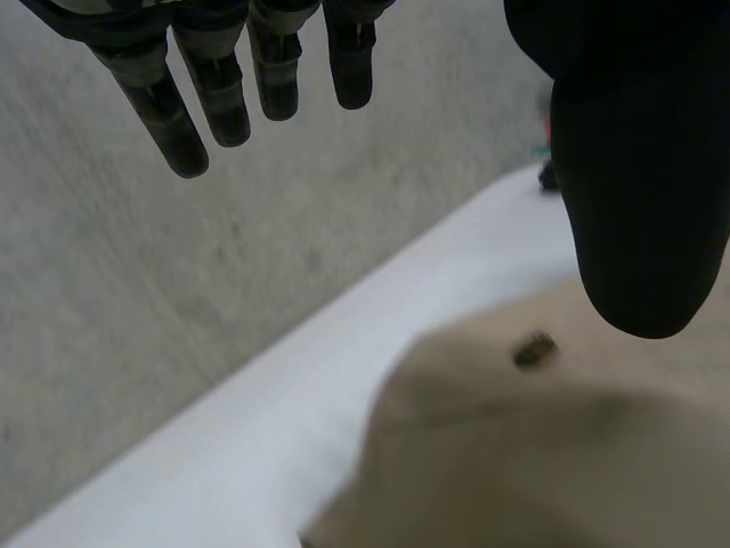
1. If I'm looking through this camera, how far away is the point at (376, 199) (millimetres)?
The depth is 735 mm.
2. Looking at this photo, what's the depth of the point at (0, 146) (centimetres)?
Somewhere near 49.6 cm.
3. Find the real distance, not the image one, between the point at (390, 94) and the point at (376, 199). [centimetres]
About 18.2 cm.
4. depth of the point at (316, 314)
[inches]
Close to 26.6 in.
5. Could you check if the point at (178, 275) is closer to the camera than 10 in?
No
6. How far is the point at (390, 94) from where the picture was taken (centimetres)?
About 75.1 cm.
